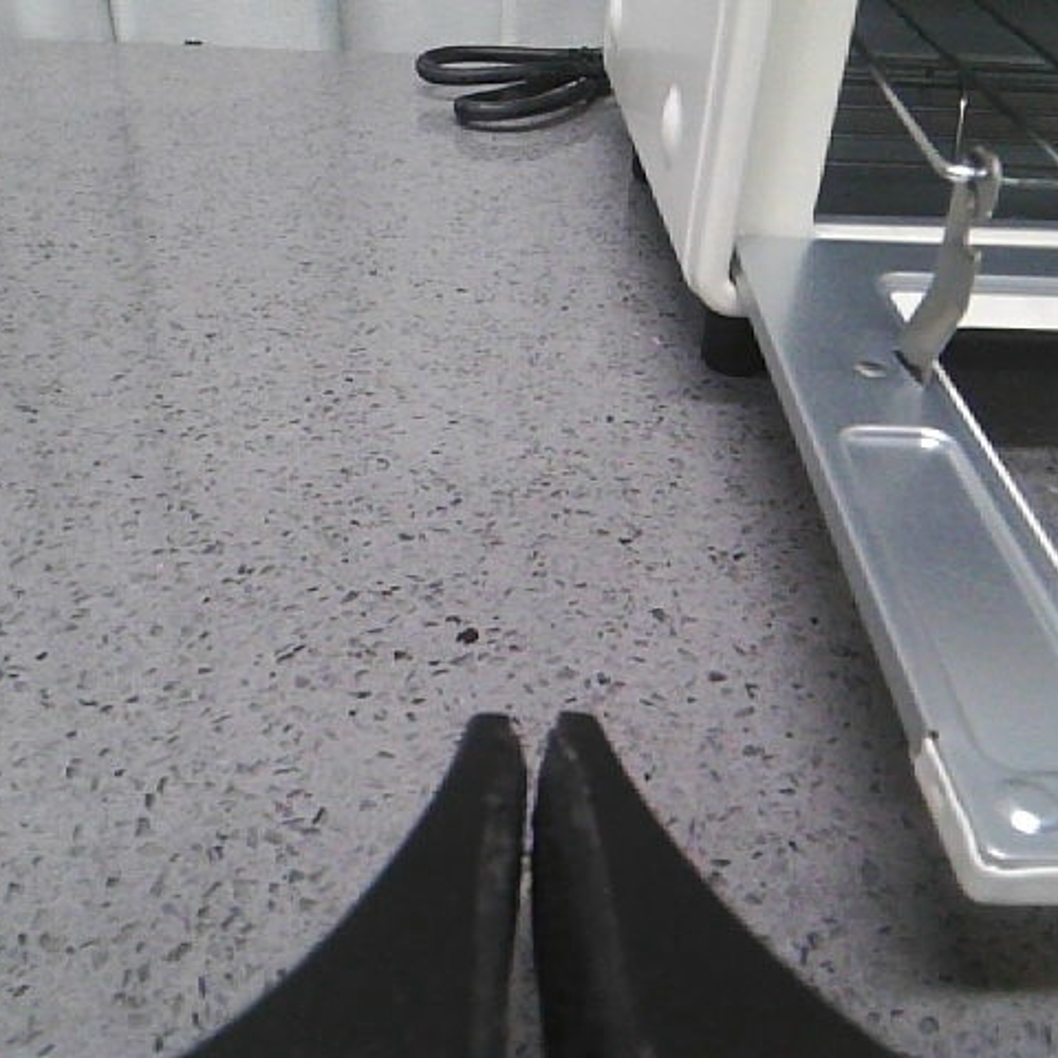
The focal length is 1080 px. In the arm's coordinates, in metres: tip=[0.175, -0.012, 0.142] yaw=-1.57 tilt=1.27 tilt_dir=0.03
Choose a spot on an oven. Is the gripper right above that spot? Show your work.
Oven: at (962, 208)
Spot straight below the gripper: (546, 994)
Offset right in the picture ≈ 0.075 m
Offset up in the picture ≈ 0.107 m
Picture right, in the arm's axes = (cos(yaw), sin(yaw)) = (cos(-1.57), sin(-1.57)) = (0.001, -1.000)
Picture up, in the arm's axes = (-sin(yaw), cos(yaw)) = (1.000, 0.001)
Move = offset right × picture right + offset up × picture up = 0.075 × (0.001, -1.000) + 0.107 × (1.000, 0.001) = (0.107, -0.075) m
New position = tip + move = (0.175, -0.012) + (0.107, -0.075) = (0.282, -0.087) m
Distance to move = √(0.107² + (-0.075)²) = 0.131 m
Lined up (within 0.02 m)? 0.131 ≥ 0.02, so no
